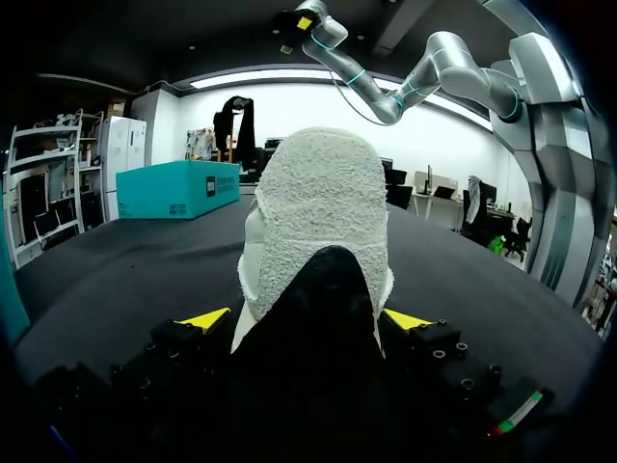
The estimated depth of the spot at pixel 443,170 from the camera is 9.8 ft.
Between the spot at pixel 182,145 and the spot at pixel 220,167, the greater distance from the camera belongs to the spot at pixel 182,145.
The spot at pixel 480,271 has a depth from the camera of 0.7 ft.
In the comparison between the spot at pixel 440,142 and the spot at pixel 425,247, the closer to the camera is the spot at pixel 425,247.
The range from the camera to the spot at pixel 184,95 is 8.7 ft.
